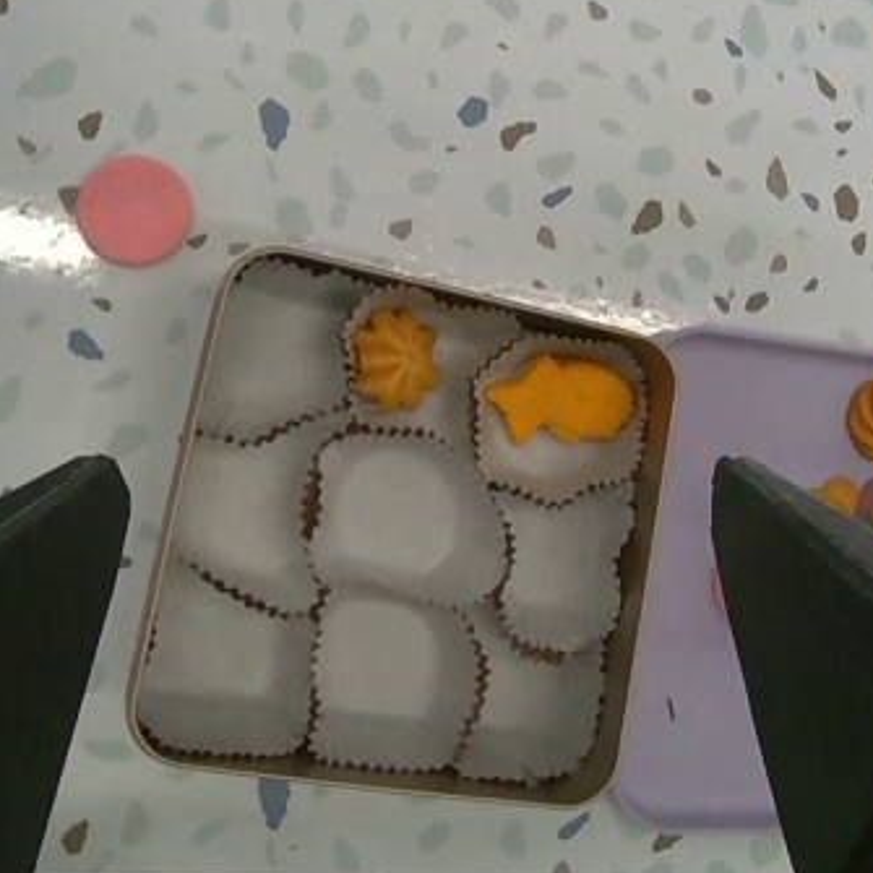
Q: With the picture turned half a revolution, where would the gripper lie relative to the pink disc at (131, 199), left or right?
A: Left.
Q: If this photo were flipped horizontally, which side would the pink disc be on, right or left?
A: Right.
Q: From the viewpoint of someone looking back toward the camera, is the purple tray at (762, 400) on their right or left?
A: Left.
